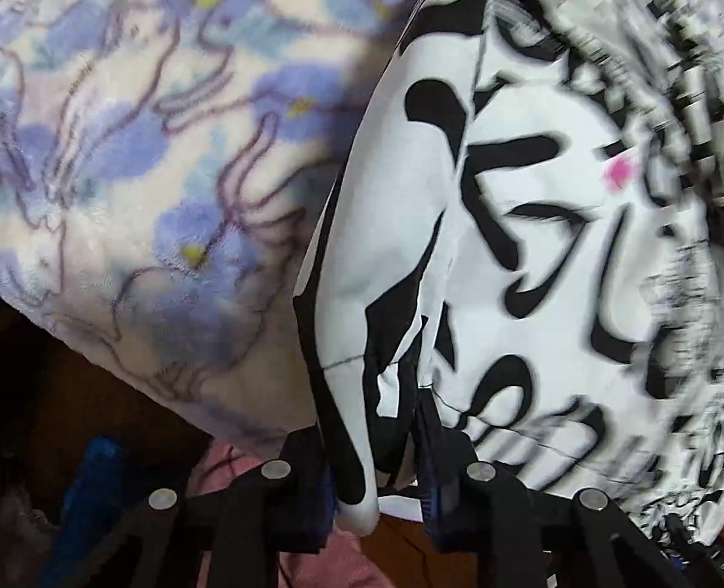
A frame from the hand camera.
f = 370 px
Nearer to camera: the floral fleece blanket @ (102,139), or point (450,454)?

point (450,454)

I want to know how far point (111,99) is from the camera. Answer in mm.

127 mm

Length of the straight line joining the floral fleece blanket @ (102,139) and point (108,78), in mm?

34 mm

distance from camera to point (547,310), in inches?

6.4 in

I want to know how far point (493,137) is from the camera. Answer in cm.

14.3 cm

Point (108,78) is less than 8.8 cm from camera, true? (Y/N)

N

